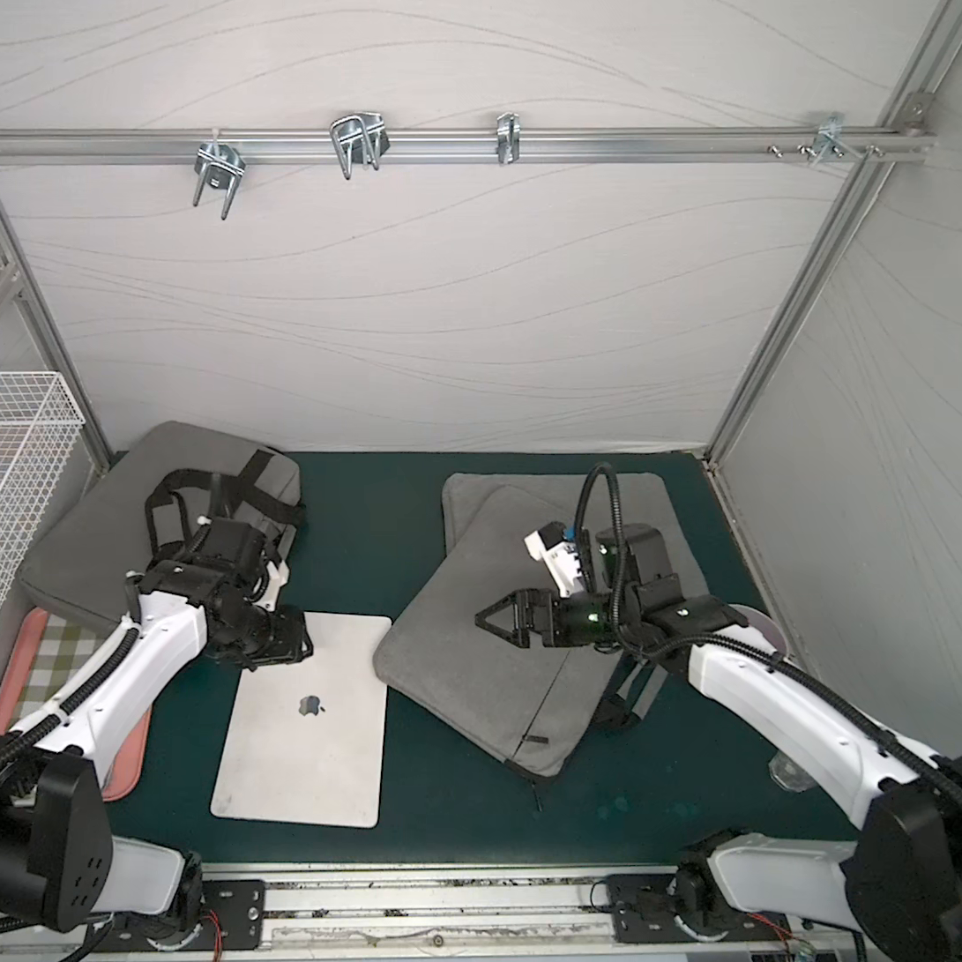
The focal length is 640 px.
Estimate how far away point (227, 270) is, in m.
0.973
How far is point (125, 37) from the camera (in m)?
0.754
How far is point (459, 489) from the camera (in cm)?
114.4
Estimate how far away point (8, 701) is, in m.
0.917
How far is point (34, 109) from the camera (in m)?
0.809
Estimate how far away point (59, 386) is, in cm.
77.5
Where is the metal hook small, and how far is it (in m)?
(507, 145), 0.797 m
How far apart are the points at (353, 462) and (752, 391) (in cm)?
71.1
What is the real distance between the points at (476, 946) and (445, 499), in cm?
66.1
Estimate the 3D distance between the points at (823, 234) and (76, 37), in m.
1.020
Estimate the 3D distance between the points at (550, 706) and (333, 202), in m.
0.756
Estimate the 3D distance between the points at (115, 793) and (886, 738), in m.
0.830
